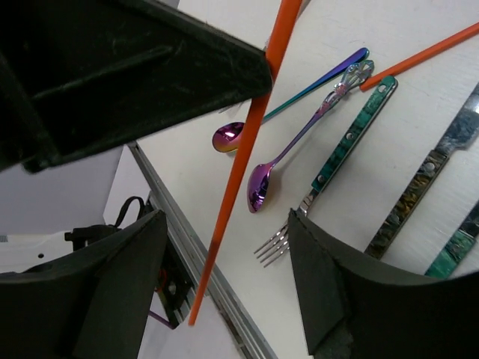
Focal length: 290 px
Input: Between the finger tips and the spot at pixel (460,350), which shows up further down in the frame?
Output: The spot at pixel (460,350).
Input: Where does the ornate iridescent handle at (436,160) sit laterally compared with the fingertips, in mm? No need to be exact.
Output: 148 millimeters right.
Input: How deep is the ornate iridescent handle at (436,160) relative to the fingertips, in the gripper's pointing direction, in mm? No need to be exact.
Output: 65 millimeters.
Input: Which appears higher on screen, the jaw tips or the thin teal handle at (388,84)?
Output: The thin teal handle at (388,84).
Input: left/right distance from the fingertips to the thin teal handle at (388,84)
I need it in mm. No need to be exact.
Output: 127 millimeters right.
